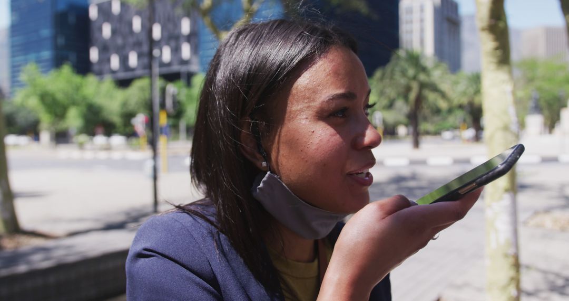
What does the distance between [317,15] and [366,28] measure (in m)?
0.18

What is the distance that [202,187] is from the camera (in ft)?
4.37

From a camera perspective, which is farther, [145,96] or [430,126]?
[430,126]

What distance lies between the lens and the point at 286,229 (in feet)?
3.93

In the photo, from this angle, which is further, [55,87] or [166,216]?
[55,87]

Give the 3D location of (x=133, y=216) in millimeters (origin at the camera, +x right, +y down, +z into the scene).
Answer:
(-2823, 1223, 8656)

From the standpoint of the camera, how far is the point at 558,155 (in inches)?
806

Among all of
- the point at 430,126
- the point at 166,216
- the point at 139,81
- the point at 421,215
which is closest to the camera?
the point at 421,215

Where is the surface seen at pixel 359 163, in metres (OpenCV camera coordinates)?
(0.17, 0.03, 1.04)

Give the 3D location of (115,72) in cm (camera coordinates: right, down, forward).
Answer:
(-2663, -1234, 7325)

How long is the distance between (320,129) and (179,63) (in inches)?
2618

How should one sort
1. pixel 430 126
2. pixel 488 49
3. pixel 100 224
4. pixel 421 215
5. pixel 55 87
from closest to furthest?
pixel 421 215 → pixel 488 49 → pixel 100 224 → pixel 55 87 → pixel 430 126

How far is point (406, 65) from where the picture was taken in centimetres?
2784

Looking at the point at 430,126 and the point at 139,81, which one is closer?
the point at 139,81

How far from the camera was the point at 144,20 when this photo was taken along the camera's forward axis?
57625mm

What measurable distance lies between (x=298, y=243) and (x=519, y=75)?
4684 cm

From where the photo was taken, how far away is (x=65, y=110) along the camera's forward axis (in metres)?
45.4

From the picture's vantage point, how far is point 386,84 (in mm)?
28203

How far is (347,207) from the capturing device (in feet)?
3.53

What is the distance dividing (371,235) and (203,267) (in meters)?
0.38

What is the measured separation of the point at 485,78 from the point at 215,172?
2.43m

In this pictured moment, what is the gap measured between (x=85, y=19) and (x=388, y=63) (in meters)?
80.2

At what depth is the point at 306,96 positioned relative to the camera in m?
1.07
